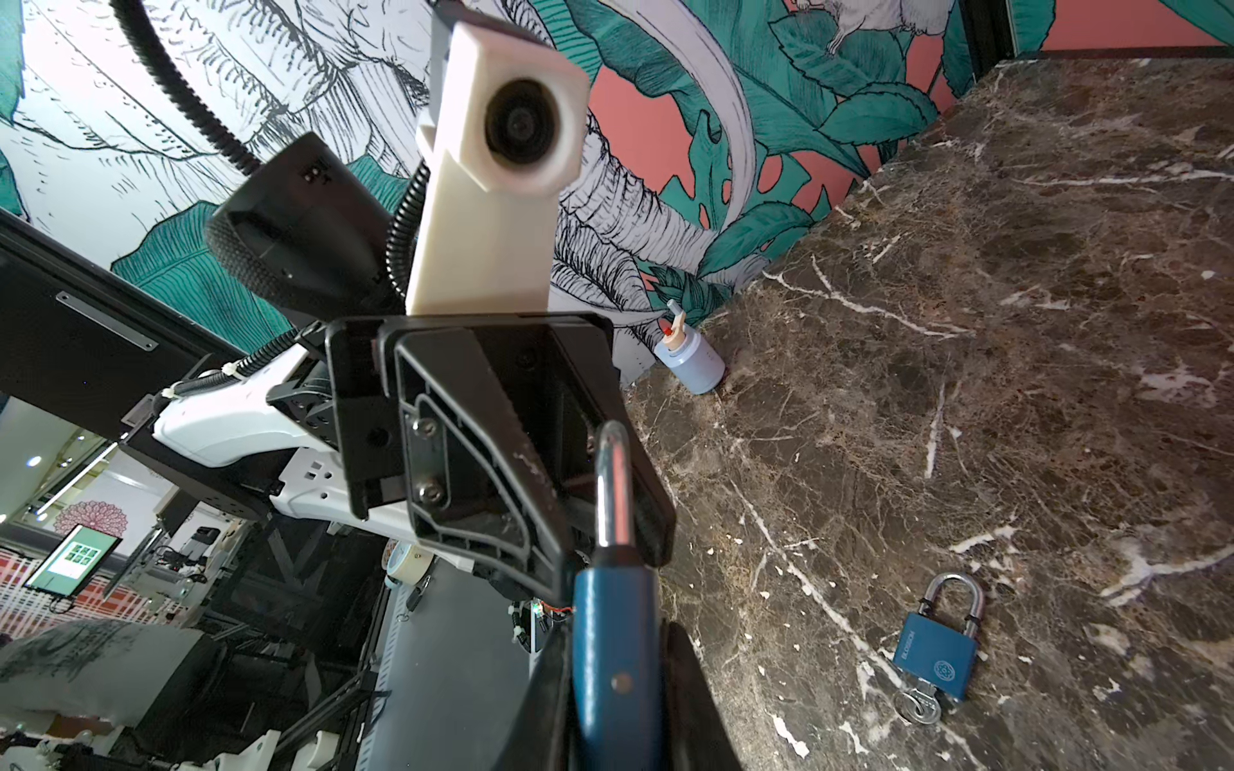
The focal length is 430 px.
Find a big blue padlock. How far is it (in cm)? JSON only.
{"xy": [936, 654], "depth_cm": 27.2}
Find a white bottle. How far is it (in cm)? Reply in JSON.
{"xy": [683, 349], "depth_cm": 52.9}
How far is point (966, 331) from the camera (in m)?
0.381
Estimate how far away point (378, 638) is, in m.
0.787
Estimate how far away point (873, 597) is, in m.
0.322
